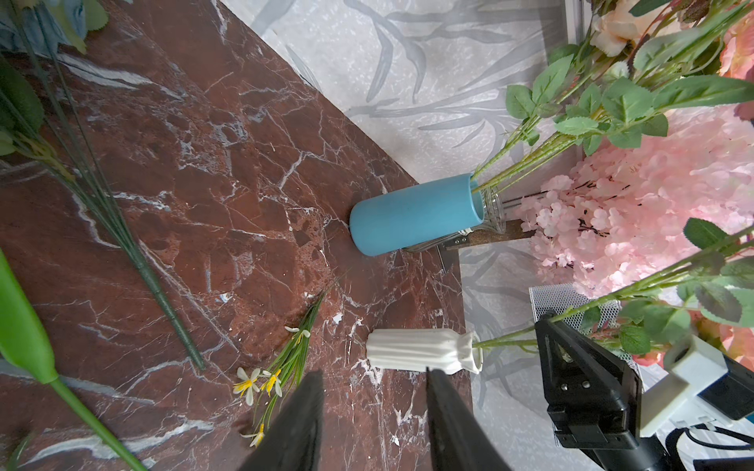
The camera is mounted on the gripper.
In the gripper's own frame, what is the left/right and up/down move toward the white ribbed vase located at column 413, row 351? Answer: 5.6 centimeters to the right; 23.0 centimeters down.
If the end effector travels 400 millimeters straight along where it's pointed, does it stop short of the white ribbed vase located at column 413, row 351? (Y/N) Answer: N.
